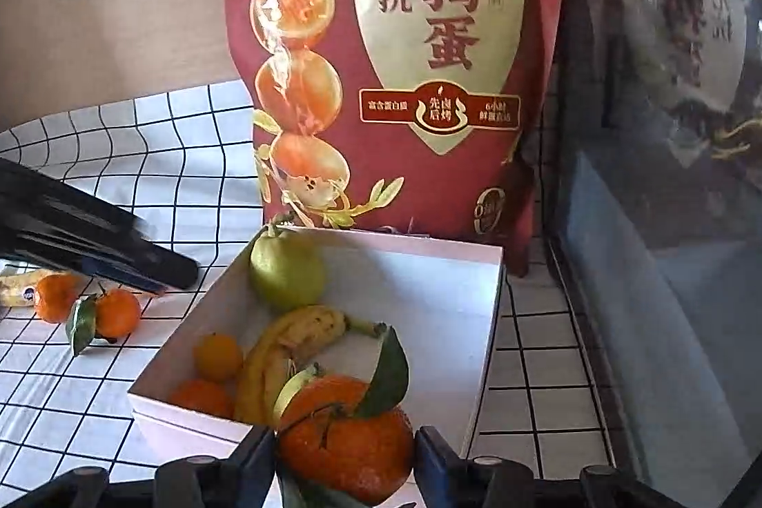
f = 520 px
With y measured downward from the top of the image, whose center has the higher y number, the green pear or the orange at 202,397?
The orange
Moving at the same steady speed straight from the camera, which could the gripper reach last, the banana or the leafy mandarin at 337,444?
The banana
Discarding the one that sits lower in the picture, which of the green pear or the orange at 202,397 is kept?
The green pear
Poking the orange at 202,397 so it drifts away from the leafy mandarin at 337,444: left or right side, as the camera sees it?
Right
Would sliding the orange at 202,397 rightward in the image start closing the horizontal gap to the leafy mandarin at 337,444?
Yes
